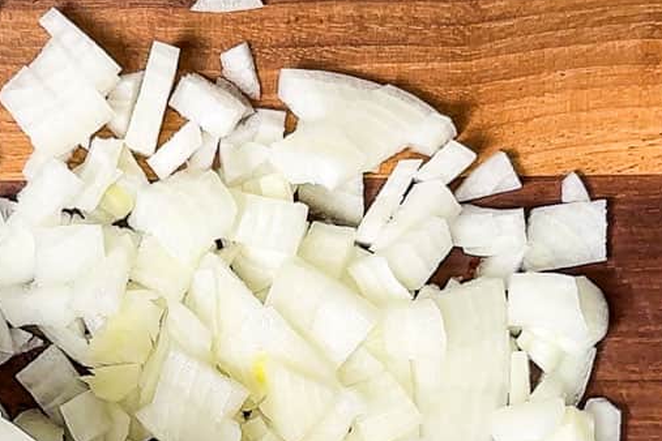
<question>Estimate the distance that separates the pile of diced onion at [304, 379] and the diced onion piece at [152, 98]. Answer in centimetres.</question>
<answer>6.9</answer>
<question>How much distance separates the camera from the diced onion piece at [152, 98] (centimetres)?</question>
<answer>42.7</answer>
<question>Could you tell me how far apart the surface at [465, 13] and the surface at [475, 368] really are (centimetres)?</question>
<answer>7.8</answer>
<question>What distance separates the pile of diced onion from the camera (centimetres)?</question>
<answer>41.5</answer>
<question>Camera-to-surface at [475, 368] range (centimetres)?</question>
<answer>42.2</answer>
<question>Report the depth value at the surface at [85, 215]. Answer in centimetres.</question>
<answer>42.8</answer>
